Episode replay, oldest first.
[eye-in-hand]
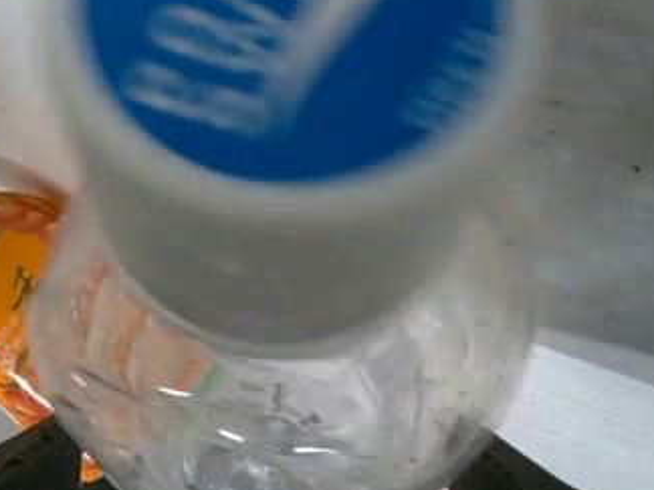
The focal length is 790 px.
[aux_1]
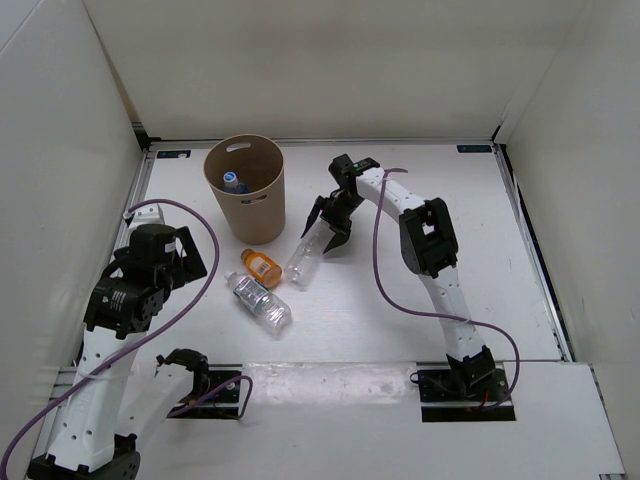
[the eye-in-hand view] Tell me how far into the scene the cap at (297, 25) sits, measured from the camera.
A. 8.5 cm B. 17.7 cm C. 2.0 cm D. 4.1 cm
A.
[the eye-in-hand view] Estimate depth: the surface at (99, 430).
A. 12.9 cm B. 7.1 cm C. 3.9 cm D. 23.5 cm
A.
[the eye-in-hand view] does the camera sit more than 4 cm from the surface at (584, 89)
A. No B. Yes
B.
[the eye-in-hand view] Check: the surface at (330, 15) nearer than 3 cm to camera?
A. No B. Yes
A.
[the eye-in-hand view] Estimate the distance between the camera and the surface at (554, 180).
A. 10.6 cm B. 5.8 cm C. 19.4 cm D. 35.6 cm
A.
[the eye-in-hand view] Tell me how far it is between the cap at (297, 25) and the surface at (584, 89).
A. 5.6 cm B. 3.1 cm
B.
